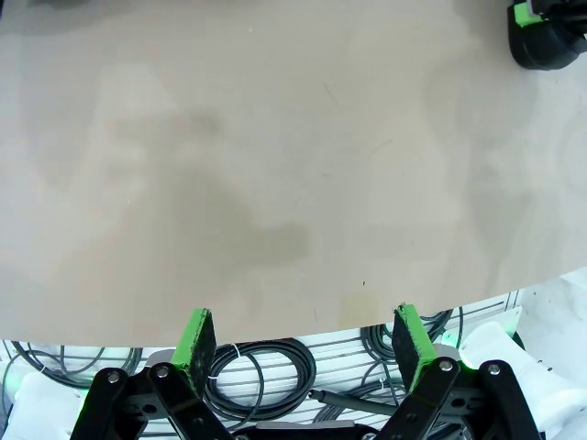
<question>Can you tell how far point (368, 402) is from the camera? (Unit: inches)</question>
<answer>20.7 in</answer>
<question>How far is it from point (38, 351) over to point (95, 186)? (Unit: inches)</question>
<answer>13.8 in</answer>
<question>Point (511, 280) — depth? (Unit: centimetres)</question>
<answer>37.2 cm</answer>
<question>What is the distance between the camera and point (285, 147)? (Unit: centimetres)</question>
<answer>26.6 cm</answer>
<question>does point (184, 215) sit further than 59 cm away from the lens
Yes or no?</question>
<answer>no</answer>
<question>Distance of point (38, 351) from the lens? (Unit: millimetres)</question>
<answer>374 mm</answer>
